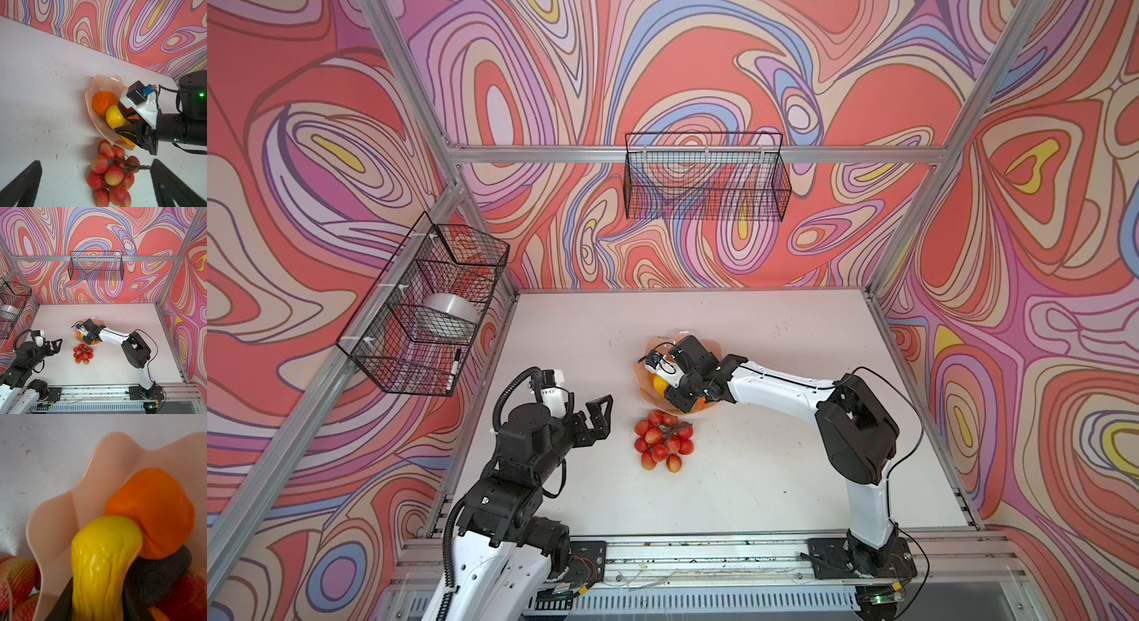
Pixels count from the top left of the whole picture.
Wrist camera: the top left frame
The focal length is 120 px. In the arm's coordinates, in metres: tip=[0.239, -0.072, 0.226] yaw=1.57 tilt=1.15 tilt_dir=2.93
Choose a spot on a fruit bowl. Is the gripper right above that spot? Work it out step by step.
Fruit bowl: at (106, 84)
Spot straight below the gripper: (51, 184)
Gap right in the picture ≈ 0.132 m
Gap up in the picture ≈ 0.287 m
Picture right, in the arm's axes = (cos(yaw), sin(yaw)) = (cos(1.57), sin(1.57)) = (0.001, 1.000)
Picture up, in the arm's axes = (-sin(yaw), cos(yaw)) = (-1.000, 0.001)
Move = gap right · picture right + gap up · picture up = 0.132 · (0.001, 1.000) + 0.287 · (-1.000, 0.001) = (-0.287, 0.132) m
New position = tip + move = (0.239, -0.072) + (-0.287, 0.132) = (-0.048, 0.060) m
Distance to move = √((-0.287)² + 0.132²) = 0.316 m
Lined up (within 0.02 m)? 0.316 ≥ 0.02, so no
